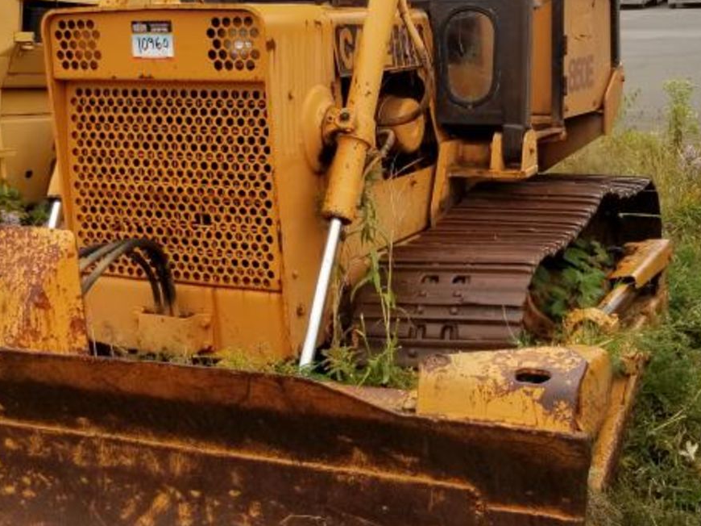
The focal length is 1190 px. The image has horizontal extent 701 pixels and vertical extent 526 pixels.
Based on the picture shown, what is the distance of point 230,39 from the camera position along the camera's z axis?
3.28m

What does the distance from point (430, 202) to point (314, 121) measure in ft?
3.16

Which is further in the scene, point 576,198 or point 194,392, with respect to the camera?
point 576,198

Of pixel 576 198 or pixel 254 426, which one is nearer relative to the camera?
pixel 254 426

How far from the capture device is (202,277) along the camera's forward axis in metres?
3.56

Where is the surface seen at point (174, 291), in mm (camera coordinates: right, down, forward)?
(-534, 85, 3602)

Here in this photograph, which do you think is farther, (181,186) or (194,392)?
(181,186)

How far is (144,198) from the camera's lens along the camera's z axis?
11.8 feet

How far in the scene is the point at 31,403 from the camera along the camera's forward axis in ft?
9.82

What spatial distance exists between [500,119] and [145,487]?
206 centimetres

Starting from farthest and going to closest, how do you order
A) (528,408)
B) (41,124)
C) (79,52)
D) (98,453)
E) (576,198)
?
(41,124), (576,198), (79,52), (98,453), (528,408)

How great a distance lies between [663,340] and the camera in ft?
14.2

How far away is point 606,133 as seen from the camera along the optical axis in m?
5.89

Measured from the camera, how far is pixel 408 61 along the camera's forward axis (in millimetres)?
4019

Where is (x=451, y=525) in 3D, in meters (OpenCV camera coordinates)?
(0.22, 0.58, 2.68)

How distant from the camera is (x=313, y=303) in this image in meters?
3.42

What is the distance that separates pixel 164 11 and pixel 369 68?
2.10ft

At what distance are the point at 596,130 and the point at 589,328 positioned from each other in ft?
6.98

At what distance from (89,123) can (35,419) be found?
1019mm

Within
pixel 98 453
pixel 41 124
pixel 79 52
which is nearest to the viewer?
pixel 98 453

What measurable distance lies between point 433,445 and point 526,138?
2006 millimetres

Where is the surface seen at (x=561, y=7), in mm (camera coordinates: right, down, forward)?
(830, -1005, 4628)

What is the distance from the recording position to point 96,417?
2.95 meters
